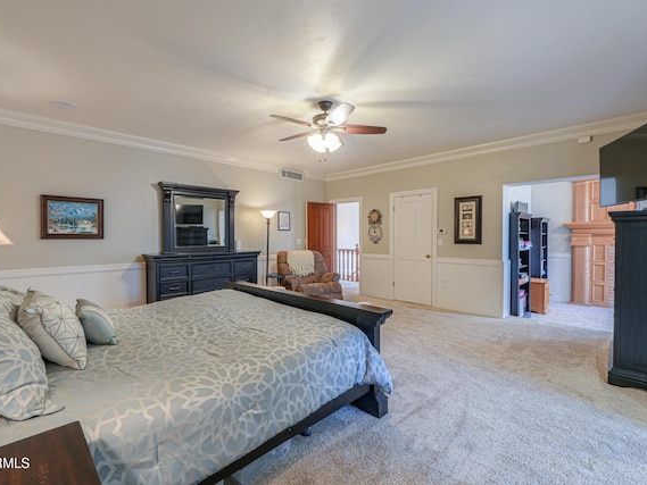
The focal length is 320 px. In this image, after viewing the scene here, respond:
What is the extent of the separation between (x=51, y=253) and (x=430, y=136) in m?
4.99

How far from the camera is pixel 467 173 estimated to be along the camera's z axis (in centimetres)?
514

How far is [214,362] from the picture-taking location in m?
1.58

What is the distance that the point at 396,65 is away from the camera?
99.0 inches

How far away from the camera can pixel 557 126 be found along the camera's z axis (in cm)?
408

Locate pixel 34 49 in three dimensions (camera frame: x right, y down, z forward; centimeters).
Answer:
(-207, -138, 221)

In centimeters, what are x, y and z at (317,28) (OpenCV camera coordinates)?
(-4, -138, 207)

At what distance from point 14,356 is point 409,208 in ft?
18.1

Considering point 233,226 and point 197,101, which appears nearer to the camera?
point 197,101

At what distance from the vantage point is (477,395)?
257cm

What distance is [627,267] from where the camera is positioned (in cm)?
282

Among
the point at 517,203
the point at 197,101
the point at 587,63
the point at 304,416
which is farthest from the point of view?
the point at 517,203

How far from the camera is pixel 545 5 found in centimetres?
191

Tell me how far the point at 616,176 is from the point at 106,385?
450cm

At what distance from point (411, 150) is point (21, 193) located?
5.13m

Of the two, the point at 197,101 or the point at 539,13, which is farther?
the point at 197,101

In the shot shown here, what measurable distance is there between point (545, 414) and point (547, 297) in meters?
3.52

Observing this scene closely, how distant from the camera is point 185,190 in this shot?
4.69 metres

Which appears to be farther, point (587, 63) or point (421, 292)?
point (421, 292)

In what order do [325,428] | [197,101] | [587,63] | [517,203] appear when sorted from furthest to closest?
[517,203] → [197,101] → [587,63] → [325,428]

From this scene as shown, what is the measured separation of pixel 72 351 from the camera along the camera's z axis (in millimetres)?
1492

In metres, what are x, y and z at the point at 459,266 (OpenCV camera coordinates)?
(2.19, 0.39, 5.25)

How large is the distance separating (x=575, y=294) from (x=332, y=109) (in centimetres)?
579
